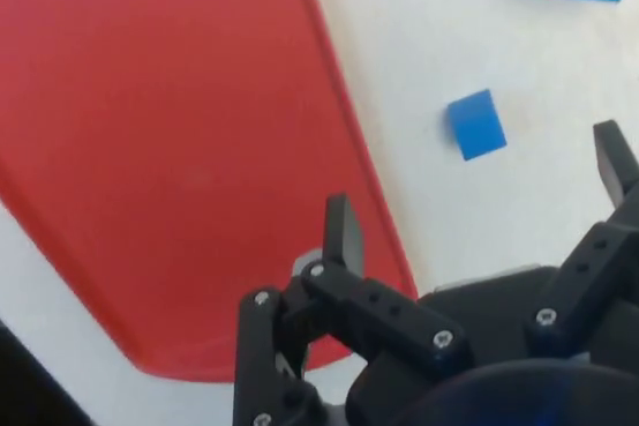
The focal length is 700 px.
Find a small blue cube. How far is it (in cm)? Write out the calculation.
Location: (473, 116)
Edge pixels: (466, 97), (486, 153)
Apparent size = √((486 − 466)² + (153 − 97)²) = 59 px
Physical size ≈ 3.8 cm
Depth = focal length × physical size / apparent size = 700 × 3.8 / 59 = 45.1 cm
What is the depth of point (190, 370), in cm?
61.5
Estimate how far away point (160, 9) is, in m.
0.423
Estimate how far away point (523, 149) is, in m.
0.492
